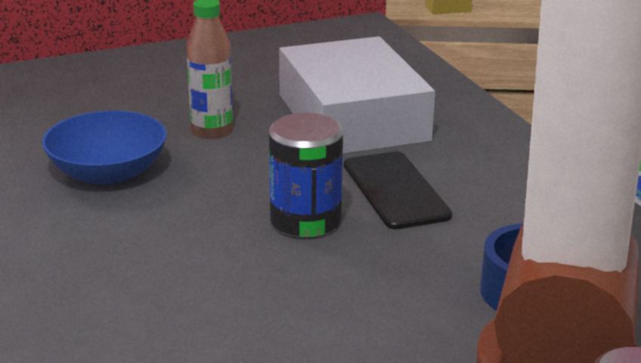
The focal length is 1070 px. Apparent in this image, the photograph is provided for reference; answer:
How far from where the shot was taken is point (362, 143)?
1248 millimetres

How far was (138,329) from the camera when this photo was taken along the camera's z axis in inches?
37.28

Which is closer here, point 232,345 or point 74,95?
point 232,345

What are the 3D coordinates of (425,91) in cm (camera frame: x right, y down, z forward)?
(12.2, -10.4, 124.2)

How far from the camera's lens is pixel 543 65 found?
74.0 cm

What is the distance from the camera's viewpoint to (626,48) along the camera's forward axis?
27.78 inches

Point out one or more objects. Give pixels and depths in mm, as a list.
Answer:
- bowl (104,145): 1237 mm
- box (359,91): 1239 mm

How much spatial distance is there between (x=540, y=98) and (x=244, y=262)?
39.5 centimetres

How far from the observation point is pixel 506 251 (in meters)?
1.02

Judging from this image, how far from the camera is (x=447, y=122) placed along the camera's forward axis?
1324 mm

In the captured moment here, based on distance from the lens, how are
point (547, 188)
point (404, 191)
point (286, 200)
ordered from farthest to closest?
point (404, 191) → point (286, 200) → point (547, 188)

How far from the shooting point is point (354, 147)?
49.08 inches

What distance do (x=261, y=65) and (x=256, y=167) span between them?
0.981 ft

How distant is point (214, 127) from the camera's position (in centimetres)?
126.9

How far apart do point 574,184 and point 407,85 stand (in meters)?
0.52

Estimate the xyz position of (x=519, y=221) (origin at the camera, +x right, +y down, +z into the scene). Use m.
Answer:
(0.209, 0.042, 1.117)

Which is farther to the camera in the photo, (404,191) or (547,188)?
(404,191)

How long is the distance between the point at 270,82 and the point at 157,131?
25.2cm
